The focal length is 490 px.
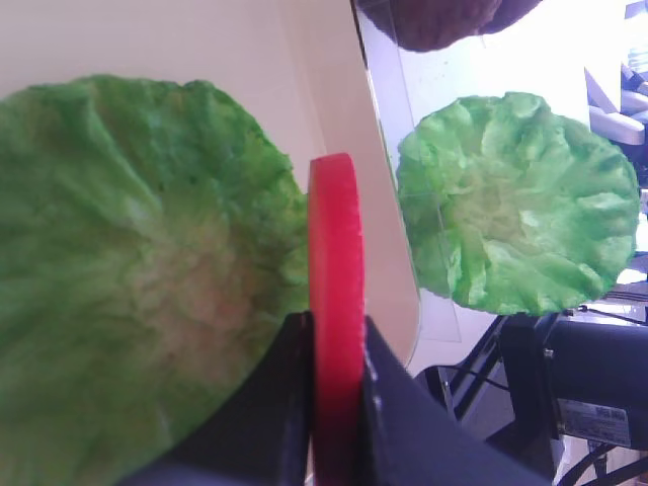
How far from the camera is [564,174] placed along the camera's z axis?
226 mm

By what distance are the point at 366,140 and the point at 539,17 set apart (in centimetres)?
33.0

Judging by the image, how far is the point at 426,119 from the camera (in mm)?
249

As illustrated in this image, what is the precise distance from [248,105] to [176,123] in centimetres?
5.1

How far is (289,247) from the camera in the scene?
16.9cm

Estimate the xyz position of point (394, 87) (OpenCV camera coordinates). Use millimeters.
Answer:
(33, -64, 237)

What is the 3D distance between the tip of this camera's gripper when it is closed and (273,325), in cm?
4.7

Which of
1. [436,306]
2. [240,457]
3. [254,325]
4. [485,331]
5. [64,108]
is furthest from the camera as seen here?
[485,331]

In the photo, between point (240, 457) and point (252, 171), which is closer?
point (240, 457)

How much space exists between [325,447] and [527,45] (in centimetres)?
42.1

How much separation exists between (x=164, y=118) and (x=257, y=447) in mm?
95

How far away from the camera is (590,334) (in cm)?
40.3

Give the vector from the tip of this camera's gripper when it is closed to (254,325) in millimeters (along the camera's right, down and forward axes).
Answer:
(-23, 5, 36)

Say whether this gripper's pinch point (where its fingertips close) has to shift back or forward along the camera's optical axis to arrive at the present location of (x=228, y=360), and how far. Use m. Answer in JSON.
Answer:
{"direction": "forward", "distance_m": 0.029}

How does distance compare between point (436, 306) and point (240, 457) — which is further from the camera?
point (436, 306)

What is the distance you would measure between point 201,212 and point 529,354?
34.2 cm

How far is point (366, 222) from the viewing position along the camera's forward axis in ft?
0.739

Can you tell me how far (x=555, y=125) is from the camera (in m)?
0.219

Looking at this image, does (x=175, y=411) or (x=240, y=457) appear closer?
(x=240, y=457)

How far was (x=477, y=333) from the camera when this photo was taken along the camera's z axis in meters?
0.338

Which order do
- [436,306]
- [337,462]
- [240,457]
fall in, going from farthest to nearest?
[436,306] > [337,462] > [240,457]

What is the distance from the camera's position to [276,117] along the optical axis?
0.640 ft

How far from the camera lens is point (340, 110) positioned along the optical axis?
0.209 metres

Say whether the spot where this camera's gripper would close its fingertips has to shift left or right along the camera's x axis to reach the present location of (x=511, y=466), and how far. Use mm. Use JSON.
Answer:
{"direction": "right", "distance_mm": 22}

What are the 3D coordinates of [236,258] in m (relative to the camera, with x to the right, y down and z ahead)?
(-0.027, 0.012, 0.153)

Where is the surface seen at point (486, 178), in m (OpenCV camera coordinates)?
(0.079, -0.021, 0.244)

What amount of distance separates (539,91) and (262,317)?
0.381 metres
